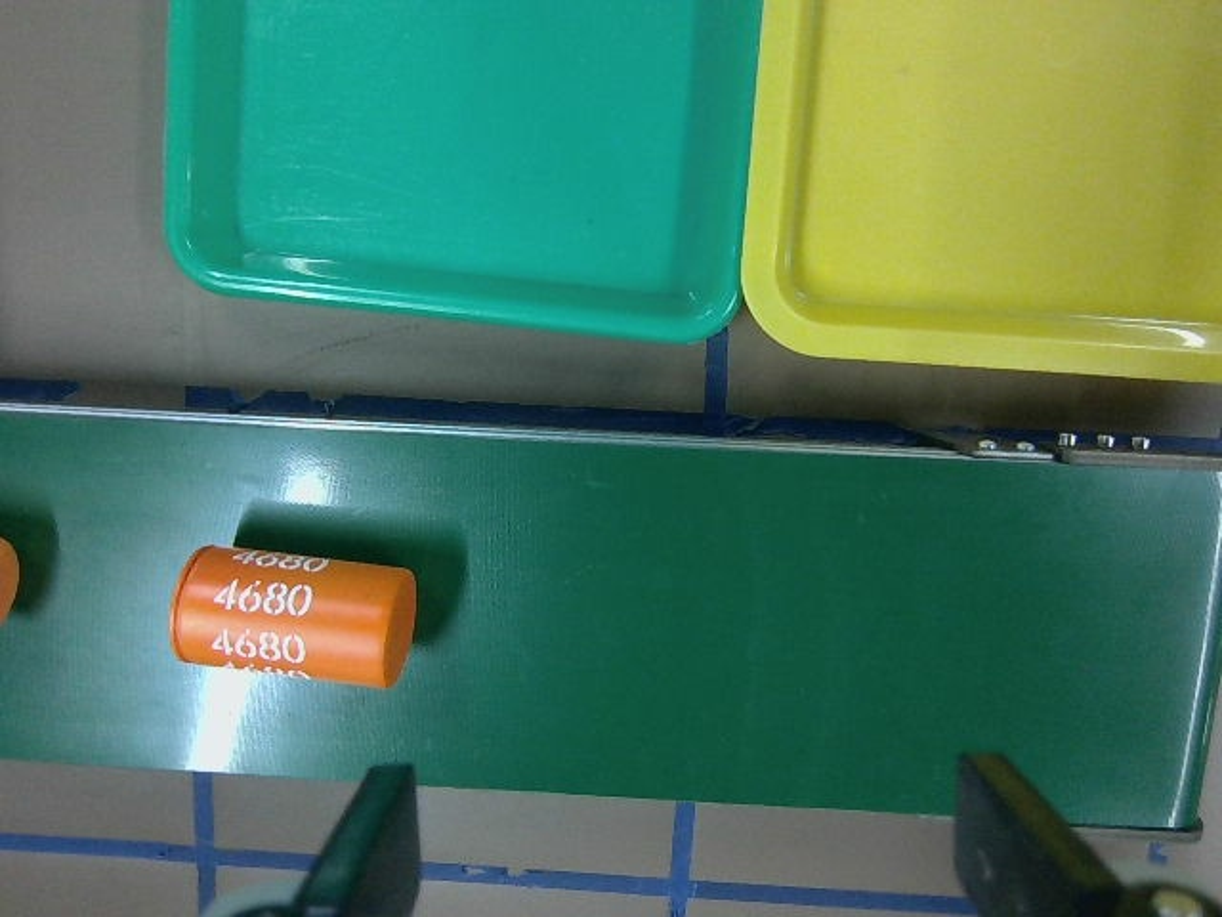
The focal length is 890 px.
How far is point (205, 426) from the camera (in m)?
0.345
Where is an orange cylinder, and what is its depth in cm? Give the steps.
Position in the image: (273, 612)
Edges: (174, 600), (411, 630)
Span in the image = sqrt((411 - 174)**2 + (630 - 600)**2) = 239 px
Real span ~ 8.6 cm
Depth = focal length * real span / span in the image = 890 * 8.6 / 239 = 32.0 cm
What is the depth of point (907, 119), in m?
0.381
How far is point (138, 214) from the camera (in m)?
0.403
